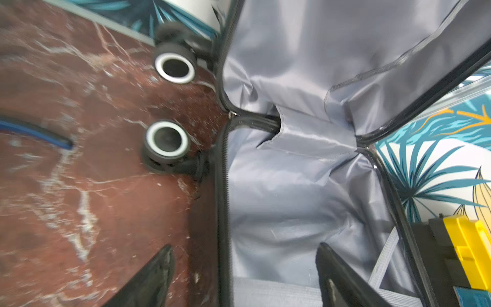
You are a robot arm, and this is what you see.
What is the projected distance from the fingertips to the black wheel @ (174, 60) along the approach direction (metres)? 0.175 m
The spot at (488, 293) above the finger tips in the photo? no
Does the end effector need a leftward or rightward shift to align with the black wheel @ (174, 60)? left
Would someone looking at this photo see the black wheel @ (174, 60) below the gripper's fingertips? no
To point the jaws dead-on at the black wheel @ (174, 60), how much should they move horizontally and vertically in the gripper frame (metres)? left: 0.087 m, up: 0.088 m
